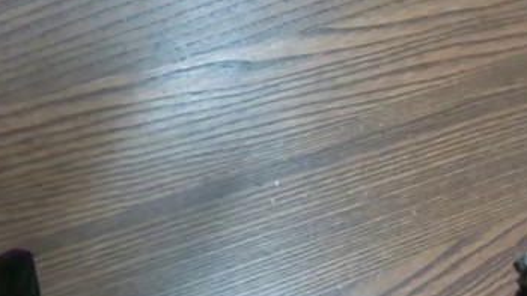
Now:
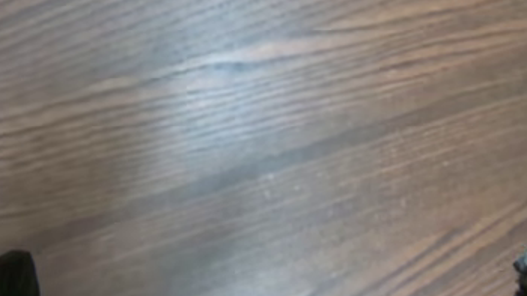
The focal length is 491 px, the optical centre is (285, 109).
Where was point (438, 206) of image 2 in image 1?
[449, 215]
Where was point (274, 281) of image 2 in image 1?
[278, 293]
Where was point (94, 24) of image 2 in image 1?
[89, 15]
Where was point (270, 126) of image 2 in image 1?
[278, 130]
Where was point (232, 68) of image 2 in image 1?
[239, 66]
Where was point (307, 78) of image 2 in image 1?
[319, 79]
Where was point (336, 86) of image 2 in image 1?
[349, 88]
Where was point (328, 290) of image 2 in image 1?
out of view
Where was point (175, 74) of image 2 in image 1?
[177, 72]
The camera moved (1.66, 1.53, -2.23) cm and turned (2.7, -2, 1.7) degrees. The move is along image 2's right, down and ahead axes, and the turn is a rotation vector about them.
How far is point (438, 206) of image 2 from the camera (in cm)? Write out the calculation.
In image 1: (449, 215)
Lens distortion: small
Corrected for the turn = (449, 215) rotated by (-2.7, 2, -1.7) degrees = (474, 236)
Shift in x = 474 - 438 = 36 px
Pixels from centre = 474 - 285 = 189 px
Depth = (focal length × move right - pixels from centre × move ahead) / shift = (491 × 1.66 - 189 × (-2.23)) / 36 = (815.06 - (-421.47)) / 36 = 1236.53 / 36 = 34.3 cm
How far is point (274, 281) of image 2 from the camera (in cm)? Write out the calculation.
In image 1: (278, 293)
Lens distortion: small
Corrected for the turn = (278, 293) rotated by (-2.7, 2, -1.7) degrees = (301, 320)
Shift in y = 320 - 281 = 39 px
Pixels from centre = 320 - 109 = 211 px
Depth = (focal length × move down - pixels from centre × move ahead) / shift = (491 × 1.53 - 211 × (-2.23)) / 39 = (751.23 - (-470.53)) / 39 = 1221.76 / 39 = 31.3 cm
